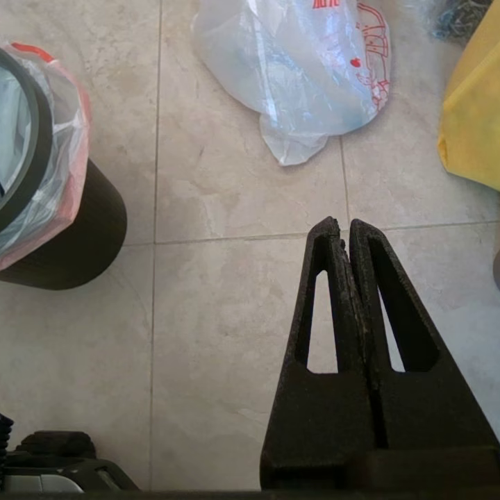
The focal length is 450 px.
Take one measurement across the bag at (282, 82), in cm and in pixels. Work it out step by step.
Physical size ≈ 27.1 cm
Edge pixels: (220, 82), (389, 82)
Apparent size = 389 - 220 = 169 px
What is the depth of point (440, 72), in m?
0.763
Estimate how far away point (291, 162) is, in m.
0.712
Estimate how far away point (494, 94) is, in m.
0.590
